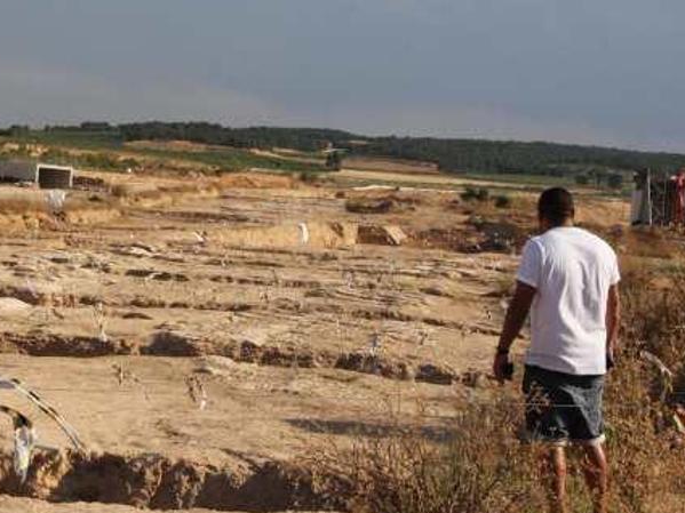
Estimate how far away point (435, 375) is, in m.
10.617
